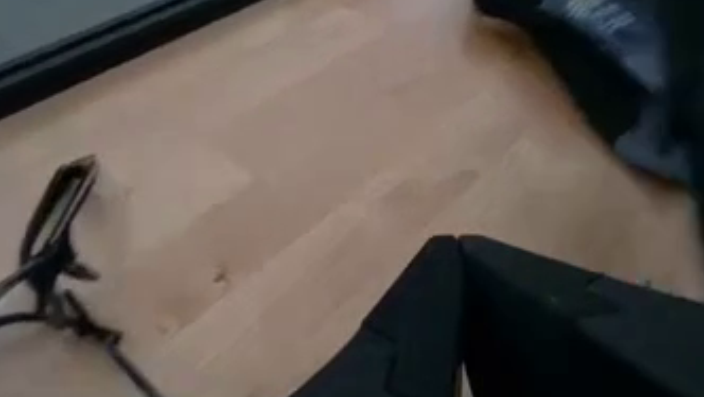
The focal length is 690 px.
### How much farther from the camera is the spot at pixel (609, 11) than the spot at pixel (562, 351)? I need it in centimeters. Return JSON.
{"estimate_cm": 41.4}

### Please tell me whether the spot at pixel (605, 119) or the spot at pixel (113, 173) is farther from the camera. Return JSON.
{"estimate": "spot at pixel (605, 119)"}

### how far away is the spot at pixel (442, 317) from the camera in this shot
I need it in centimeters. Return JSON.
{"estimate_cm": 7.1}

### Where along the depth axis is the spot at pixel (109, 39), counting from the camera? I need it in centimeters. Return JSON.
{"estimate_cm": 41.8}

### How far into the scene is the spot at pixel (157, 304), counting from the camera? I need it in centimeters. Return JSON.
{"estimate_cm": 31.8}

